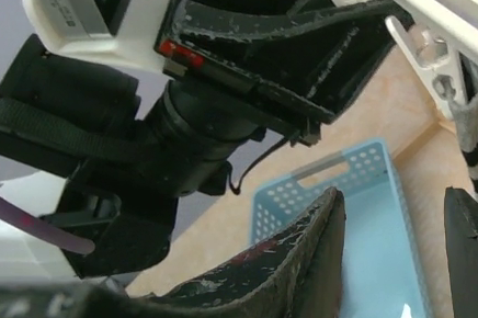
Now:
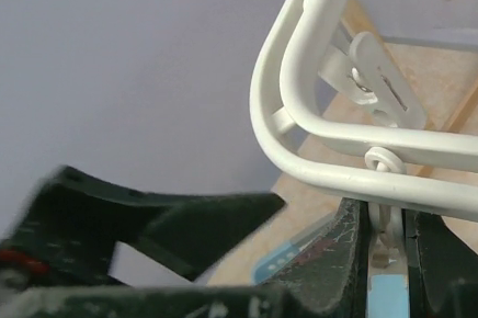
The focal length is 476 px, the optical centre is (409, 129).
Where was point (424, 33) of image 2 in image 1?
hidden
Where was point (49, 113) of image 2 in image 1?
hidden
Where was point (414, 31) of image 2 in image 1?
hidden
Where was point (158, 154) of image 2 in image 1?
hidden
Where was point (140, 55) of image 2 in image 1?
out of view
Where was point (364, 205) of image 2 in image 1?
on the gripper
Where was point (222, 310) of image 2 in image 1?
on the gripper
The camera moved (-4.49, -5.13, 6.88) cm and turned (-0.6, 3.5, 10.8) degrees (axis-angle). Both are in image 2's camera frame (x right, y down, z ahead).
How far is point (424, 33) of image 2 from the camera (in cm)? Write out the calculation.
Match in image 1: hidden, so can't triangulate
Depth by eye ~ 86.8 cm
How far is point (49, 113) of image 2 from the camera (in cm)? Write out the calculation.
Match in image 1: hidden, so can't triangulate
Depth by eye ~ 58.1 cm
